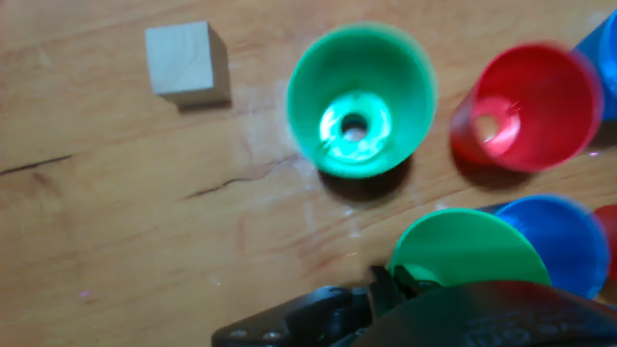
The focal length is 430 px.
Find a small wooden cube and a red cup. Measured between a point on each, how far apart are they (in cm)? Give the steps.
Small wooden cube: at (185, 46), depth ≈ 32.2 cm
Red cup: at (536, 92), depth ≈ 31.6 cm
Difference across the image ≈ 25.8 cm
Depth difference = 32.2 - 31.6 = 0.6 cm
Total distance = √(difference across the image² + depth difference²) = √(25.8² + 0.6²) = 25.8 cm
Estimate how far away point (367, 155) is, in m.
0.315
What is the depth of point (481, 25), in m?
0.359
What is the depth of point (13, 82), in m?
0.386
